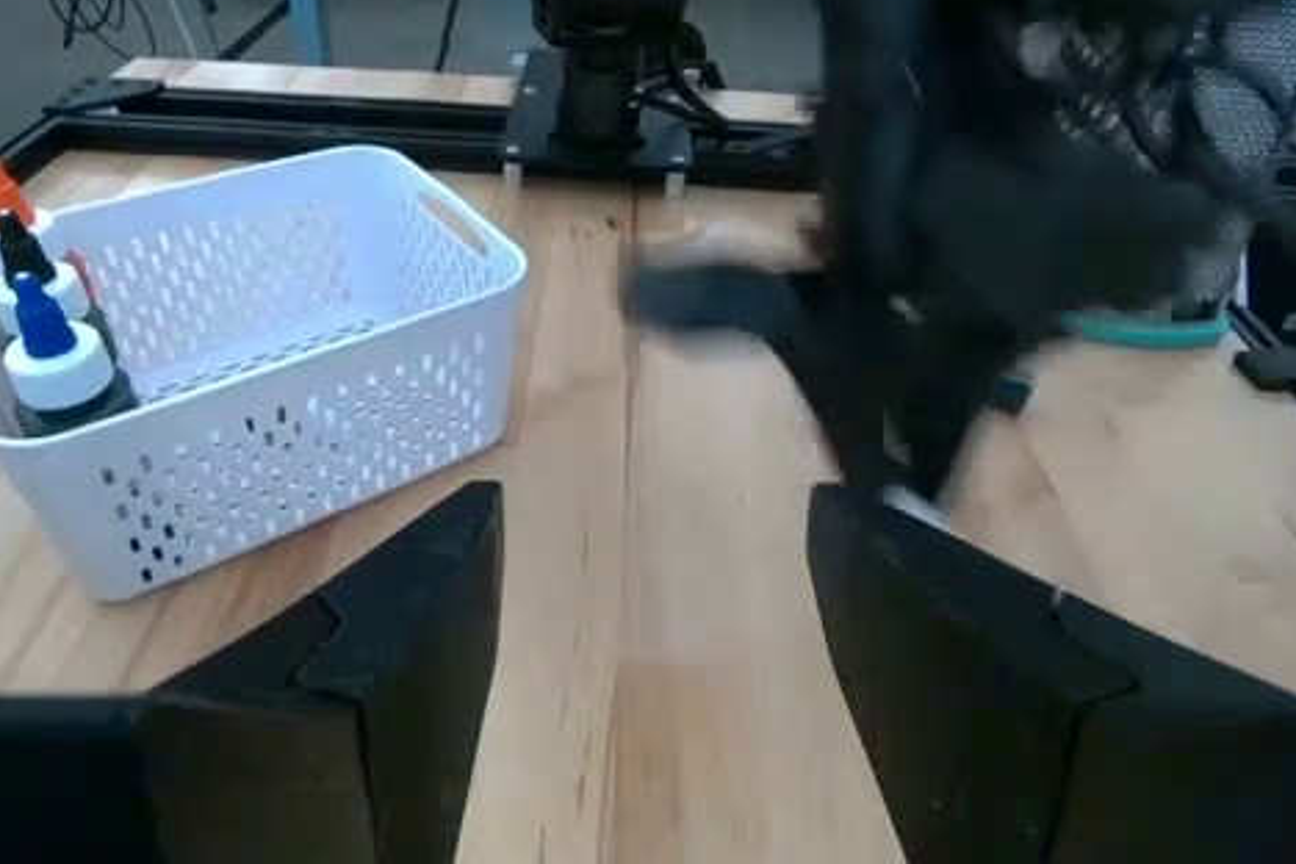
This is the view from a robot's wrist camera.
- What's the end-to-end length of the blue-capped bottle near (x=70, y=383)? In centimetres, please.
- I'd put the blue-capped bottle near (x=70, y=383) at 4.4 cm.
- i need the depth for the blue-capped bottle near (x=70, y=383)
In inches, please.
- That's 10.4 in.
